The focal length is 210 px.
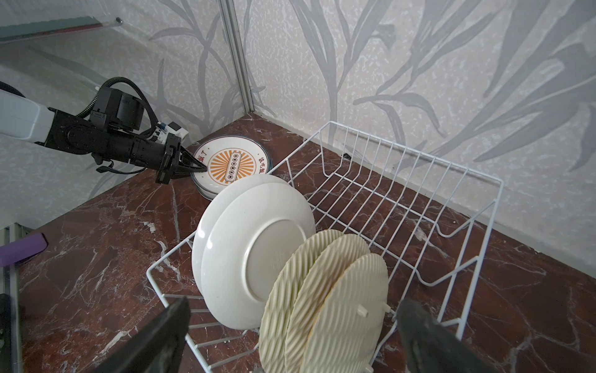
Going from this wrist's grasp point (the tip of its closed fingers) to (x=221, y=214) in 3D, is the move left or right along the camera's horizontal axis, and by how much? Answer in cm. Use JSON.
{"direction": "left", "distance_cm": 8.6}

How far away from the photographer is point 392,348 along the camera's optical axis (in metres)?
0.301

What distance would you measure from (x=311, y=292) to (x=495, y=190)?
449 mm

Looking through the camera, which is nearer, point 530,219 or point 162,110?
point 530,219

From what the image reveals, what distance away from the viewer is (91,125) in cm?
36.4

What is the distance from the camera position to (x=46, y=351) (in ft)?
1.103

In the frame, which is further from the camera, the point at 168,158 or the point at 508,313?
the point at 168,158

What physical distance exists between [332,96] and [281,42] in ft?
0.682

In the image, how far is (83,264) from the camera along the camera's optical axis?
17.08 inches

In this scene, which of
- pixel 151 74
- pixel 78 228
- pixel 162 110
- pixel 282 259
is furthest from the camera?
pixel 162 110

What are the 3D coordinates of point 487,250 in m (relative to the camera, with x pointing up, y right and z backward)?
(-0.107, 0.361, -0.385)

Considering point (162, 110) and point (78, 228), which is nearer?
point (78, 228)

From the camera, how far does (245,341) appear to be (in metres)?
0.322

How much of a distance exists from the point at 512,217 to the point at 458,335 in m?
0.351

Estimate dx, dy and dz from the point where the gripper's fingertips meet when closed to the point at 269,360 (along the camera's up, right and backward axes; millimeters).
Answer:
(-115, -23, -120)

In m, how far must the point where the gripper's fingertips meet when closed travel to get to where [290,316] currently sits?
0.122

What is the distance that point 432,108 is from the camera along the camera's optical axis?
0.419 metres

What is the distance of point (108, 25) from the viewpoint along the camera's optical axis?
0.422m

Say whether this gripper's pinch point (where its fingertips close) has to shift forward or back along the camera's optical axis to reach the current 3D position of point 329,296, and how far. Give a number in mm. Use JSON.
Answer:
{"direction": "forward", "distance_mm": 100}

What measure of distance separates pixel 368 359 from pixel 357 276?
0.114 m

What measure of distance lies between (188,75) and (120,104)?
1.084ft

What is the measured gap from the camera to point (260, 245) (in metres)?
0.270

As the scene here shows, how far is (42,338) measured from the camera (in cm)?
34.9

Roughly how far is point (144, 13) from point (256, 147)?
1.378 feet

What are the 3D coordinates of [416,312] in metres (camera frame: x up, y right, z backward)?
(-0.045, 0.049, -0.081)

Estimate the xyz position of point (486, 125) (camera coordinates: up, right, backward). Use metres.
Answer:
(0.104, 0.350, -0.374)

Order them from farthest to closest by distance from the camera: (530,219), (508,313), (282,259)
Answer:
(530,219), (508,313), (282,259)
